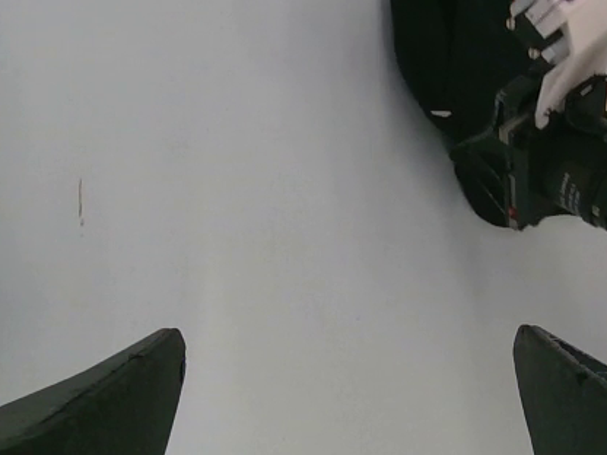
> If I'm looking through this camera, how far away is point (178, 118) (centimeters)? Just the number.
34.8
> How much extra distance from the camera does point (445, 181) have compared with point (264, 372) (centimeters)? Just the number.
9.6
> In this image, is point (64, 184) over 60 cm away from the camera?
no
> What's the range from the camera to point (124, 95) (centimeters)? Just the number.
33.5
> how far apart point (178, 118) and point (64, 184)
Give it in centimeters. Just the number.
7.6
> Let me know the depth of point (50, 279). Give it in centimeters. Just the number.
30.0
